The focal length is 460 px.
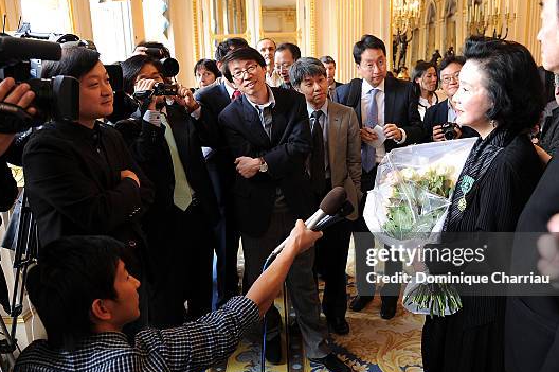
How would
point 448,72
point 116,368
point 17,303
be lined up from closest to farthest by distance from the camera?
point 116,368, point 17,303, point 448,72

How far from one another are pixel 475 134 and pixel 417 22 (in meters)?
11.6

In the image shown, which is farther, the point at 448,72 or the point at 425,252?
the point at 448,72

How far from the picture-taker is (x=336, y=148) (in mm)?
2535

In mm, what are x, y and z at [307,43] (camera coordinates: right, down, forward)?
(508, -2550, 8336)

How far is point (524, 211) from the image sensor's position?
1012 millimetres

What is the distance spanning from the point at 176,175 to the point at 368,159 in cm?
120

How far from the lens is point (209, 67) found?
161 inches

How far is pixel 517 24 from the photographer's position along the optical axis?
8.52 m

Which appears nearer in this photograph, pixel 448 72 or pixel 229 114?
pixel 229 114

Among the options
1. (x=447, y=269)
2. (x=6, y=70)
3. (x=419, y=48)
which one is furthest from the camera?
(x=419, y=48)

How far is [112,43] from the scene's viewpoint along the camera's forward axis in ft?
14.7

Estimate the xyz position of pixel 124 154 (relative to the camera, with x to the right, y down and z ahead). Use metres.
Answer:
(-0.55, -0.11, 1.67)

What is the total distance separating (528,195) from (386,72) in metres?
1.89

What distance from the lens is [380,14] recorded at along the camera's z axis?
790cm

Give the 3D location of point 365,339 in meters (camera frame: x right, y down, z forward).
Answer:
(0.48, 0.86, 2.55)

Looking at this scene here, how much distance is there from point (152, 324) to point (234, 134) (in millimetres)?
1020

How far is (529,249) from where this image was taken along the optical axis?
101 centimetres

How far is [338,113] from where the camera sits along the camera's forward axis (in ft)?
8.35

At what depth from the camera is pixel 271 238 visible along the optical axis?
7.52 ft

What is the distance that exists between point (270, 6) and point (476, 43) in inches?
294

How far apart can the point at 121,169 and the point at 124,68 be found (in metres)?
0.78

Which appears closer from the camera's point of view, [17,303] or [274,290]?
[274,290]
